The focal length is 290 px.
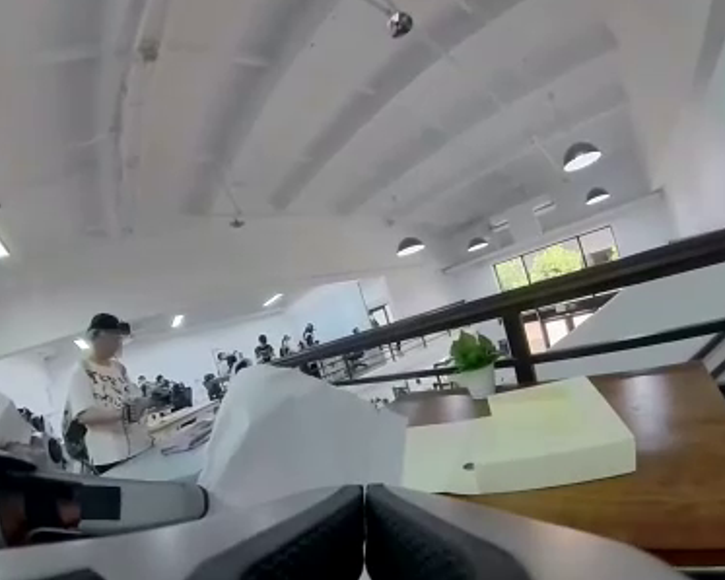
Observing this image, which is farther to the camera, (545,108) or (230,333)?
(230,333)

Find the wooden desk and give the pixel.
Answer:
(698, 454)

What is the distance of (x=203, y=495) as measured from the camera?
0.460 feet

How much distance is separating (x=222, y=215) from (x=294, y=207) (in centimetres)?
117.9

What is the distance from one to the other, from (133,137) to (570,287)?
11.671 ft

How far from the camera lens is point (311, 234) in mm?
5203

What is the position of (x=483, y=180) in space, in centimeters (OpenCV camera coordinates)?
(217.4, -205.7, 516.2)

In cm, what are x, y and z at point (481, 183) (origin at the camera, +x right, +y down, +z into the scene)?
(217.6, -201.6, 526.2)

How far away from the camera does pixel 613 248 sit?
4.742 m

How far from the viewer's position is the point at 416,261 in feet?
20.568

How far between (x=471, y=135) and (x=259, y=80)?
299.5cm

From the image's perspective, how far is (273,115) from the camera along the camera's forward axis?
3.136 metres

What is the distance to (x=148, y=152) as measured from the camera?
2.762 m

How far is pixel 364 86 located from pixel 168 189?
106.57 inches

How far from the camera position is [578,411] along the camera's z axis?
0.421m

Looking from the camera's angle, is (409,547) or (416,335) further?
(416,335)

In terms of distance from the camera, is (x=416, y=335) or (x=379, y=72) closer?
(x=416, y=335)

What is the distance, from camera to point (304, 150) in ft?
12.622
